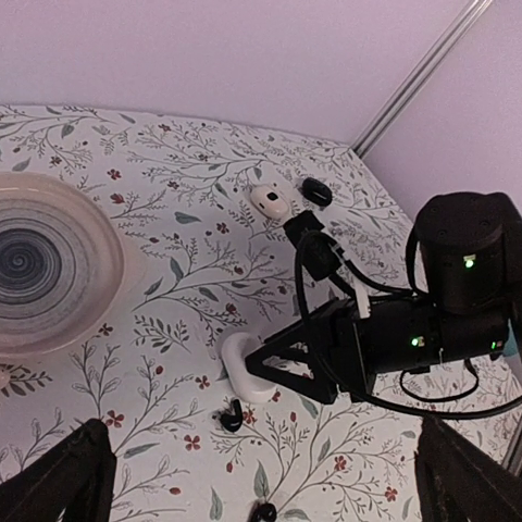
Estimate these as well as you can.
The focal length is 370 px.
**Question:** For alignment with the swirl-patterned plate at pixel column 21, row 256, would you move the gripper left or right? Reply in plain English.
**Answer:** Left for the swirl-patterned plate.

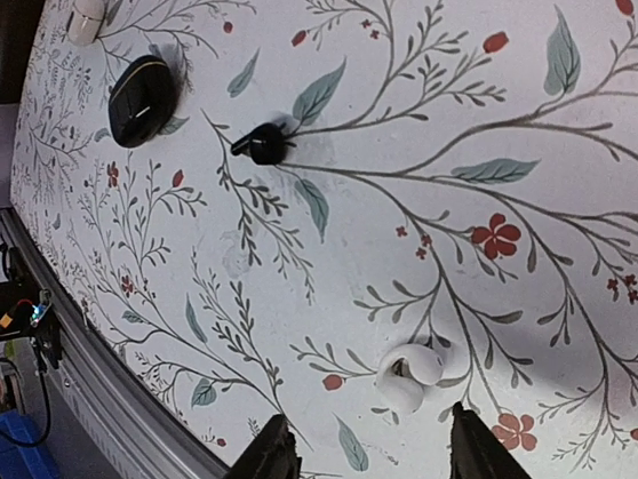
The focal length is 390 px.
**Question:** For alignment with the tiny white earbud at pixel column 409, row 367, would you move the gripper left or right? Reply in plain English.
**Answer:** Right for the tiny white earbud at pixel column 409, row 367.

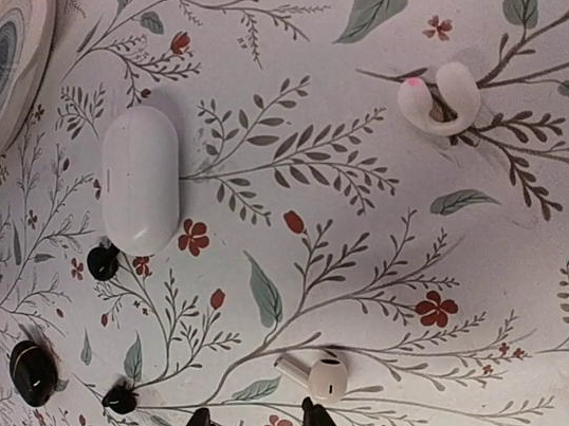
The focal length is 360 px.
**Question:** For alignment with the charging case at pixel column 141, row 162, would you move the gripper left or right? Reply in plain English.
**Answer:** Left for the charging case.

